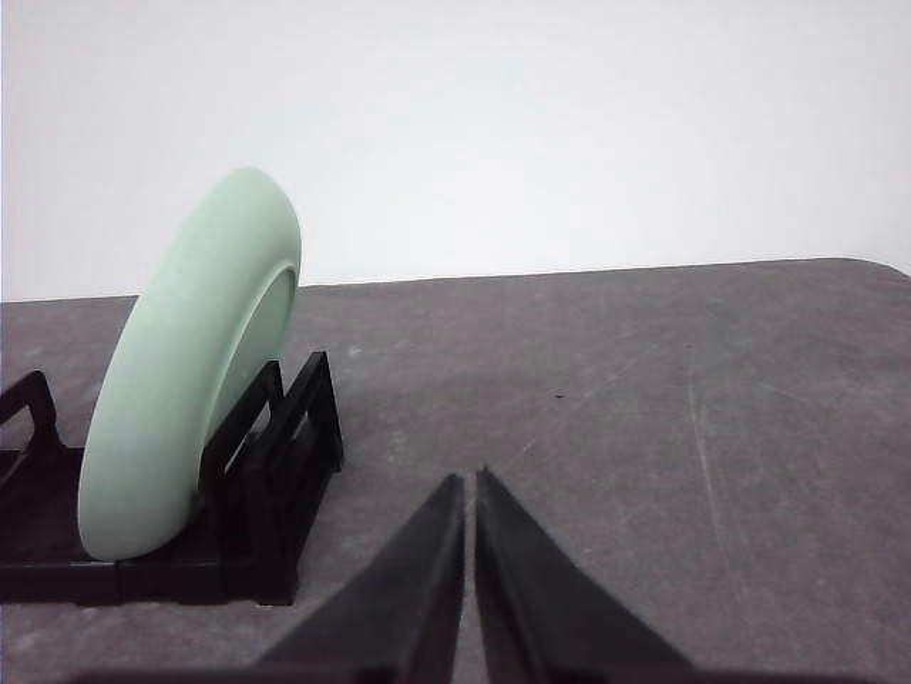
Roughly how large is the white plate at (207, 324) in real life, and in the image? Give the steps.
Physical size ~ 17.4 cm
Opposite edges: (85, 549), (282, 193)
Size in pixels = sqrt((282 - 85)**2 + (549 - 193)**2) = 407 px
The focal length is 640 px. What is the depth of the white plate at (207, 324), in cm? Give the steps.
Depth = focal length * physical size / size in pixels = 640 * 17.4 / 407 = 27.4 cm
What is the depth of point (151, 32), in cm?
64.1
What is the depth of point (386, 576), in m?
0.085
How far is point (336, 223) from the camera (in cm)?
71.9
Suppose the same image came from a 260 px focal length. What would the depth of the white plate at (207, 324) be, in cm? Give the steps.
Depth = focal length * physical size / size in pixels = 260 * 17.4 / 407 = 11.1 cm
